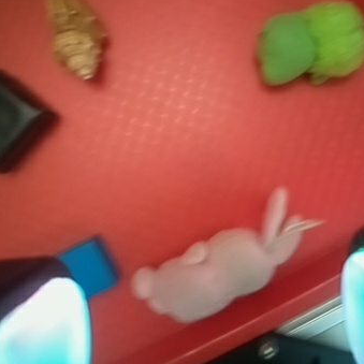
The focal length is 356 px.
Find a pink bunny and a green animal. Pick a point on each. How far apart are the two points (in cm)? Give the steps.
Pink bunny: pixel (217, 267), depth ≈ 18.0 cm
Green animal: pixel (315, 40), depth ≈ 18.9 cm
Difference in the image plane ≈ 13.0 cm
Depth difference = 18.9 - 18.0 = 0.9 cm
Distance = √(difference in the image plane² + depth difference²) = √(13.0² + 0.9²) = 13.0 cm
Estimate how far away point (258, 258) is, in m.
0.181
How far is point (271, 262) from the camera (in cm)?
18.3
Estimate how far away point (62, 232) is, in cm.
21.1
